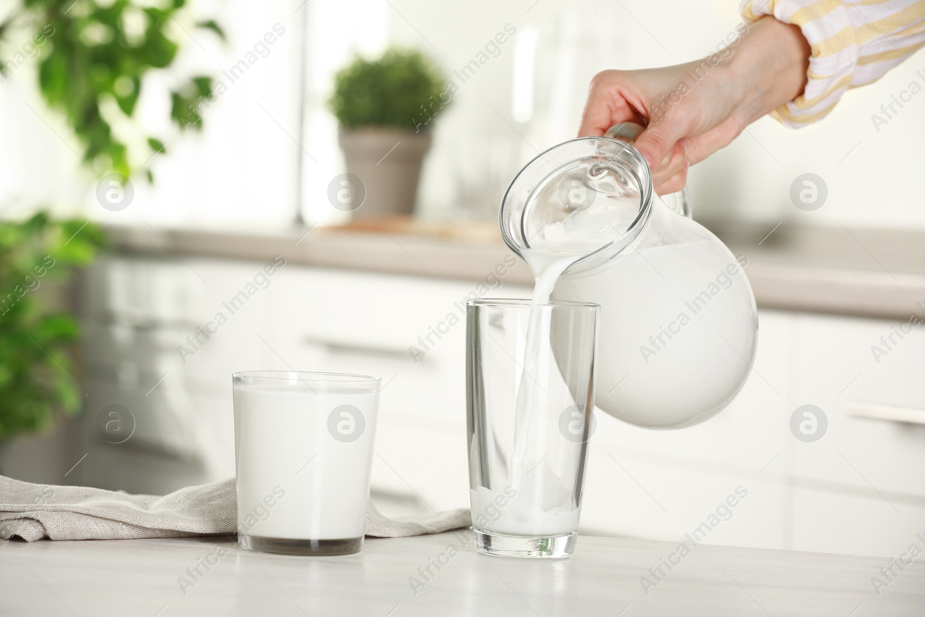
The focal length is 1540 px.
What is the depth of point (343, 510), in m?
0.80
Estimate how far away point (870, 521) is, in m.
1.34
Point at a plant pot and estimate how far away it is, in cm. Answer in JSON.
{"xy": [384, 167], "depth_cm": 219.0}
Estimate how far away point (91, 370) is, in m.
2.34
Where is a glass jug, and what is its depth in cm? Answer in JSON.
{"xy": [638, 279], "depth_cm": 87.3}
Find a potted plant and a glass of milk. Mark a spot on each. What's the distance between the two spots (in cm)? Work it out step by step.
Potted plant: pixel (387, 126), depth ≈ 217.7 cm
Glass of milk: pixel (529, 422), depth ≈ 79.8 cm
Gap in the image plane ≈ 34.6 cm
Depth gap = 217.7 − 79.8 = 137.9 cm
Total distance = √(gap in the image plane² + depth gap²) = √(34.6² + 137.9²) = 142.2 cm
